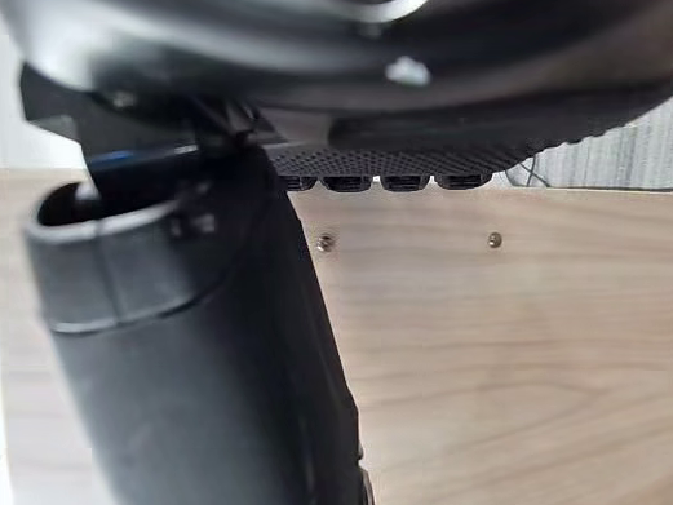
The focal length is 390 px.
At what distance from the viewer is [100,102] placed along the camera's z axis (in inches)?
2.15

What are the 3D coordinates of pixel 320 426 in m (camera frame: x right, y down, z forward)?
(-0.003, 0.029, 0.064)

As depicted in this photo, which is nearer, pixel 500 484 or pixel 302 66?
pixel 302 66

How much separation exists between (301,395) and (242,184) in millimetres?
33

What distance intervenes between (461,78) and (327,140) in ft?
0.071

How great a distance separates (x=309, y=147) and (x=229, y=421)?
0.143 feet

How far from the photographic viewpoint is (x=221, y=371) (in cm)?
5.2

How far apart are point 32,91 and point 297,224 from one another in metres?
0.044

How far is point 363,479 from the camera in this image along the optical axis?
86mm

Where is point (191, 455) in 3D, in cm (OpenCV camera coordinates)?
(-1.9, 2.7, 5.2)

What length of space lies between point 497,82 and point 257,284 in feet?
0.136

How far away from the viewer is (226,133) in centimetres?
5.7

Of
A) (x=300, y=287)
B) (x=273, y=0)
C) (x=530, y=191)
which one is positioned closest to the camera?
(x=273, y=0)

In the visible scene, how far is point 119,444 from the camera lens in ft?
0.171

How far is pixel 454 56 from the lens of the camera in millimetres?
47

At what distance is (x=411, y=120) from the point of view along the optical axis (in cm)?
5.4

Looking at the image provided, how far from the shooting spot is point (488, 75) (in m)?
0.050

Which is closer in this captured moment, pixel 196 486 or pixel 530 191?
pixel 196 486

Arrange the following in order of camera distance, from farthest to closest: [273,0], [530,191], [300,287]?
[530,191] → [300,287] → [273,0]

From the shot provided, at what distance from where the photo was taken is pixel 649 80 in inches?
2.18

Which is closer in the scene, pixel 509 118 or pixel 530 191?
pixel 509 118

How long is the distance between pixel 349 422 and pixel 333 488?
0.016 meters

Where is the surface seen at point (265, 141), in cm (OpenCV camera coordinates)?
(-1.1, -1.8, 6.4)
